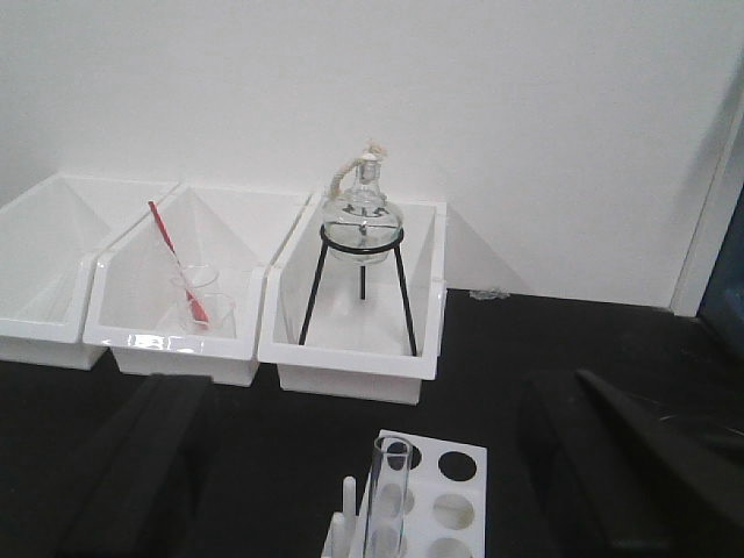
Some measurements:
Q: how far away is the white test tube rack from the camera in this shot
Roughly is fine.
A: Its depth is about 13 in.
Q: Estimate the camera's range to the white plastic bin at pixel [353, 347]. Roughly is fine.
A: Estimated at 24 in.
